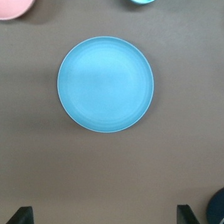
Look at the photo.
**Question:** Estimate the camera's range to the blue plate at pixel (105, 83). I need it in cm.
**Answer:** 52.7 cm

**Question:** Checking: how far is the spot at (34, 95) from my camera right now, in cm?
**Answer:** 54.6 cm

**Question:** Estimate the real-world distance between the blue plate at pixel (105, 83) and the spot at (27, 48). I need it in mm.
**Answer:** 180 mm

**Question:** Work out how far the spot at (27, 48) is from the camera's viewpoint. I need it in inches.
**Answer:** 20.5 in

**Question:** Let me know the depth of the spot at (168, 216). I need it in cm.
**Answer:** 60.4 cm

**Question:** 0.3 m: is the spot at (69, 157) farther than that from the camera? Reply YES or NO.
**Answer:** YES

